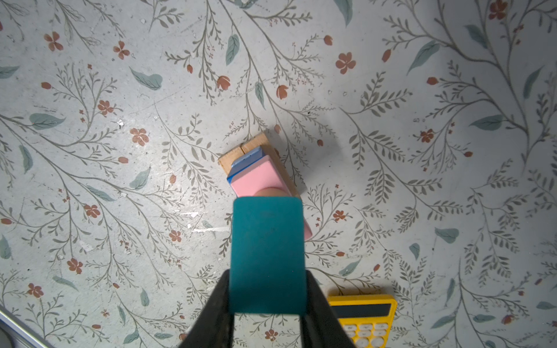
hey, could you tell me where the yellow calculator is compared to the gripper's fingertips? i'd like x, y, z in centimeters, with the camera's axes being x right, y down, z forward.

(11.6, 11.0, 13.9)

